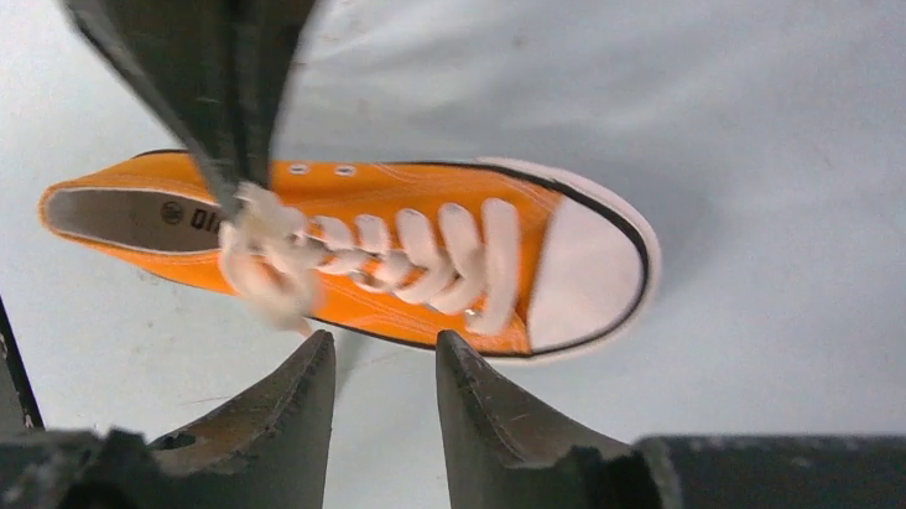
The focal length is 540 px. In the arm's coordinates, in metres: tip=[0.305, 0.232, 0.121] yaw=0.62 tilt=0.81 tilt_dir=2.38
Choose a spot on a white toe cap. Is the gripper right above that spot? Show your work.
White toe cap: at (591, 273)
Where the gripper would land: (418, 305)
Error right in the image: about 0.066 m
Error up in the image: about 0.013 m
Image right, in the arm's axes = (cos(yaw), sin(yaw)) = (cos(0.62), sin(0.62)) = (0.814, 0.581)
Image up, in the arm's axes = (-sin(yaw), cos(yaw)) = (-0.581, 0.814)
Move = error right * image right + error up * image up = 0.066 * (0.814, 0.581) + 0.013 * (-0.581, 0.814) = (0.046, 0.049) m
Goal = tip + move = (0.305, 0.232) + (0.046, 0.049) = (0.351, 0.281) m
Length of the move = sqrt(0.046^2 + 0.049^2) = 0.067 m
Lined up (within 0.02 m)? 0.067 >= 0.02, so no
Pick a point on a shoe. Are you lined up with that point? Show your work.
Shoe: at (491, 250)
Where the gripper would land: (418, 305)
Error right in the image: about 0.028 m
Error up in the image: about 0.023 m
Image right, in the arm's axes = (cos(yaw), sin(yaw)) = (cos(0.62), sin(0.62)) = (0.814, 0.581)
Image up, in the arm's axes = (-sin(yaw), cos(yaw)) = (-0.581, 0.814)
Move = error right * image right + error up * image up = 0.028 * (0.814, 0.581) + 0.023 * (-0.581, 0.814) = (0.009, 0.035) m
Goal = tip + move = (0.305, 0.232) + (0.009, 0.035) = (0.314, 0.267) m
Length of the move = sqrt(0.009^2 + 0.035^2) = 0.036 m
Lined up (within 0.02 m)? 0.036 >= 0.02, so no
